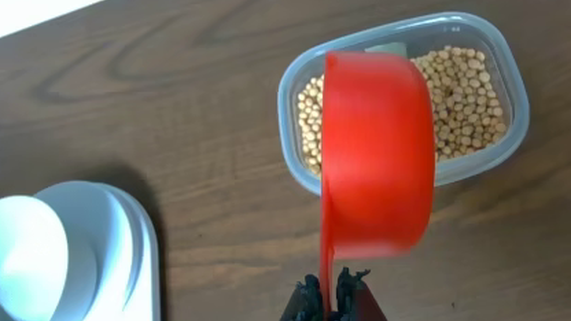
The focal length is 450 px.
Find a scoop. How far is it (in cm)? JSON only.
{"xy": [379, 140], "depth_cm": 9.8}
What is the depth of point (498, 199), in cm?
32.5
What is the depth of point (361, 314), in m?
0.078
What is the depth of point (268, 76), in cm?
41.5
